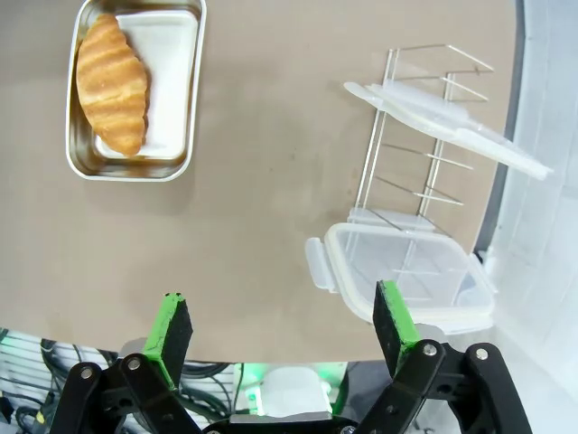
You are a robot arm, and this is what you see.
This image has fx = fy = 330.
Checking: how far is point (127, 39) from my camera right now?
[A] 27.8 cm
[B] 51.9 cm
A

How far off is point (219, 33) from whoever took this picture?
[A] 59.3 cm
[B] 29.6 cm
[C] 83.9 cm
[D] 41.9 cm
B

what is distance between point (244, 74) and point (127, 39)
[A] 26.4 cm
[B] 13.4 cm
B

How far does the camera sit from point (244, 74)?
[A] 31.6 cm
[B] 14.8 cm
A

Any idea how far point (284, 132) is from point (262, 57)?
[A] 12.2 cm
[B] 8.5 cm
B

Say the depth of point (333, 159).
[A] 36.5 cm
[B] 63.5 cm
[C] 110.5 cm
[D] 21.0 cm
A

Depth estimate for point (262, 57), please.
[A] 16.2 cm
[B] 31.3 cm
B

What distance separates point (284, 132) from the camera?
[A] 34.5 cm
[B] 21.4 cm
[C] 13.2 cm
A

